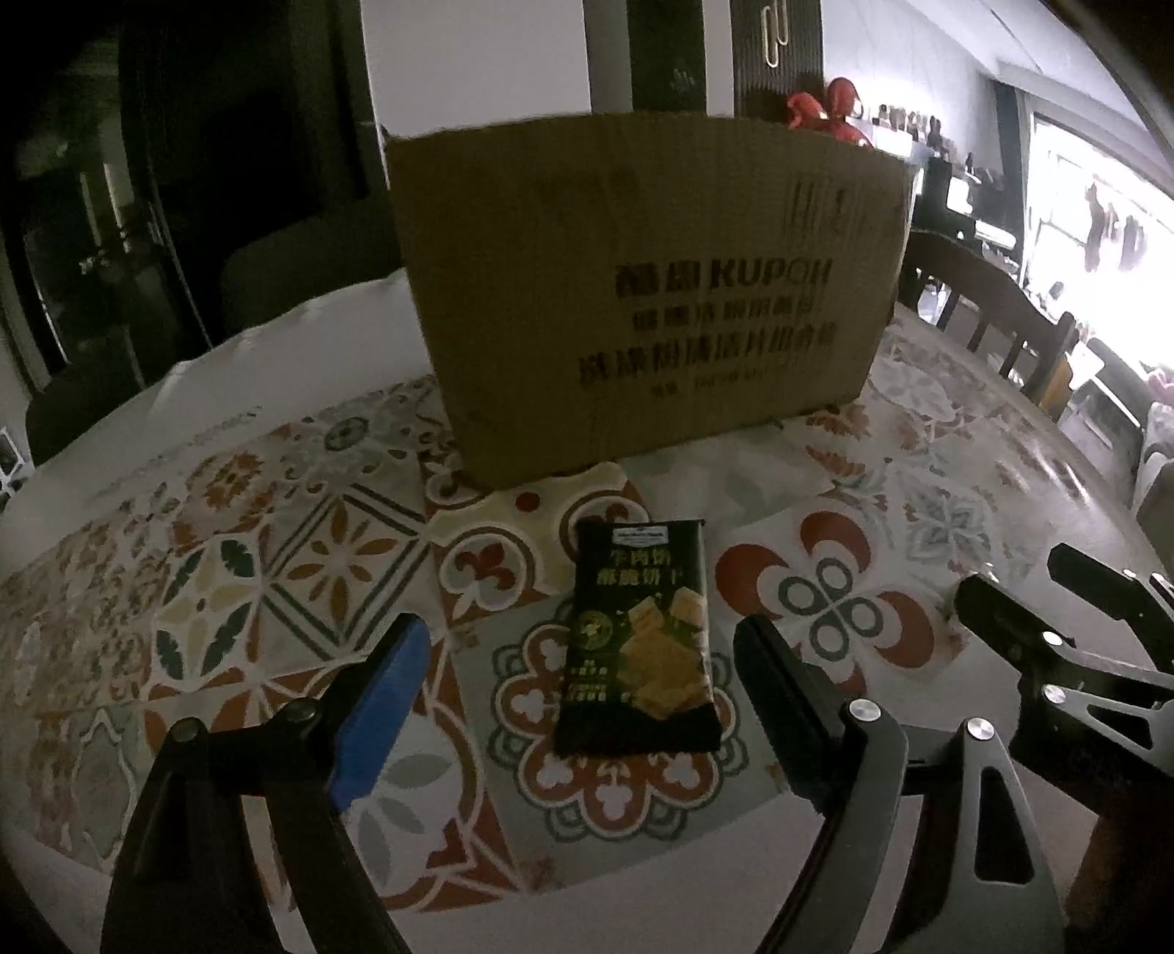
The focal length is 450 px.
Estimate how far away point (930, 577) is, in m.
0.151
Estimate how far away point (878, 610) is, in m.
0.145
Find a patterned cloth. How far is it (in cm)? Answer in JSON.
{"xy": [221, 597], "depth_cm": 16.7}
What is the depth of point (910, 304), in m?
0.476
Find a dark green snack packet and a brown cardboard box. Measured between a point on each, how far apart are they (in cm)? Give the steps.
Dark green snack packet: at (637, 684), depth ≈ 12.8 cm
Brown cardboard box: at (633, 282), depth ≈ 14.3 cm
Difference across the image ≈ 13.1 cm
Depth difference = 14.3 - 12.8 = 1.5 cm
Straight-line distance = sqrt(difference across the image^2 + depth difference^2) = sqrt(13.1^2 + 1.5^2) = 13.2 cm
